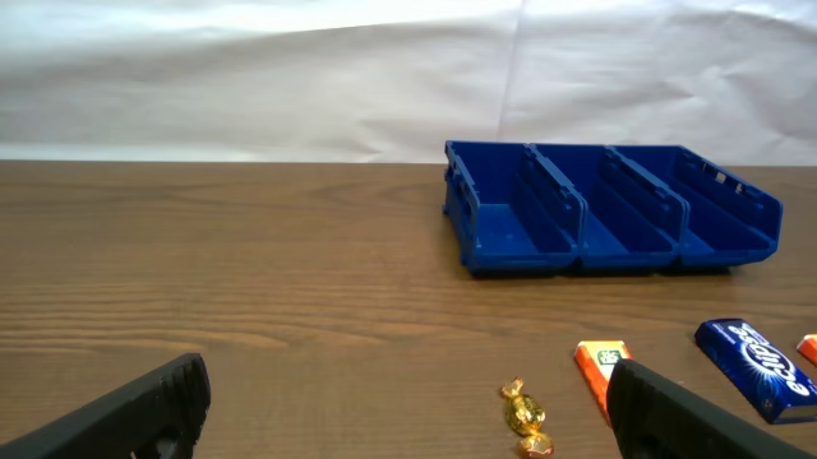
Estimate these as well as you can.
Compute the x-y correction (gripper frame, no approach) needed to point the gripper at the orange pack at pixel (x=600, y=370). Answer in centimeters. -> Right by 13.9 cm, down by 14.6 cm.
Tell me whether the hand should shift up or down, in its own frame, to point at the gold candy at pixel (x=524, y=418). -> Down.
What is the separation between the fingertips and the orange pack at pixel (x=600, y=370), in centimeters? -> 25.3 cm.
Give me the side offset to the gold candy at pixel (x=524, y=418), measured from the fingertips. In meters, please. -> Right by 0.077 m.
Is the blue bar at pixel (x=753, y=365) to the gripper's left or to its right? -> Right.
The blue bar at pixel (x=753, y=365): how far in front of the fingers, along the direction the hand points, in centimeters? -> 15.1 cm.
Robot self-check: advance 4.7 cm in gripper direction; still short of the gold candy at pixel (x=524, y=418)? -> Yes.
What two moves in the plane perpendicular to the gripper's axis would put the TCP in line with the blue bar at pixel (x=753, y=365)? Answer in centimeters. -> Right by 24.3 cm, down by 13.8 cm.
